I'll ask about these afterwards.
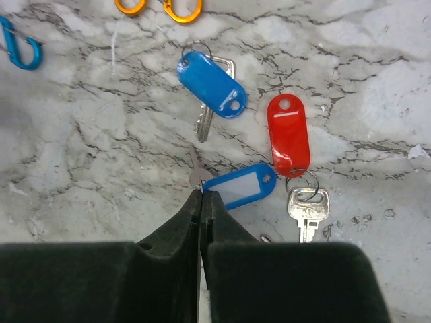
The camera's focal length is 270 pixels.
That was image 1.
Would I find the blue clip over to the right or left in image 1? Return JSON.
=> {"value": "left"}
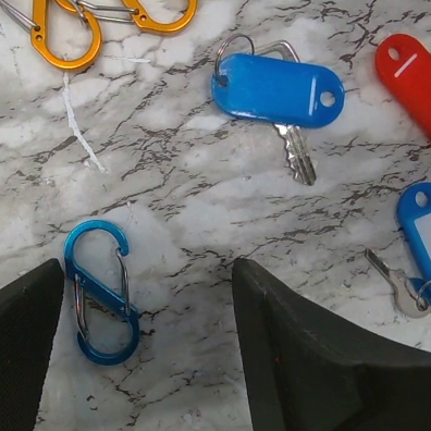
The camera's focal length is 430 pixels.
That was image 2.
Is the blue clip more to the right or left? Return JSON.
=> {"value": "left"}
